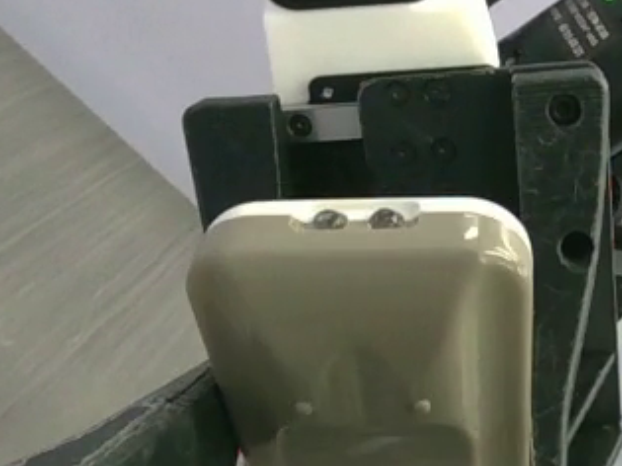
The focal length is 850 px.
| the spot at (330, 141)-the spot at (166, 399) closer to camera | the spot at (166, 399) |
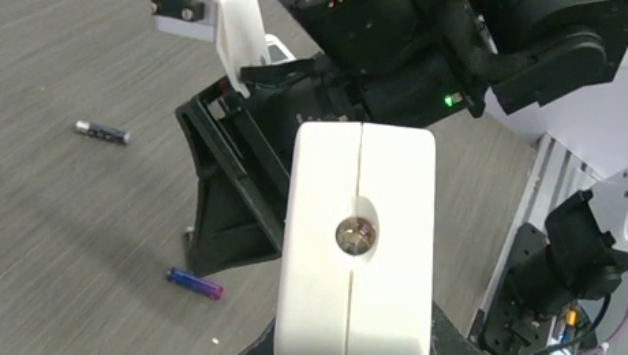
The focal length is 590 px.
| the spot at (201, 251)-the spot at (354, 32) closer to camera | the spot at (354, 32) |
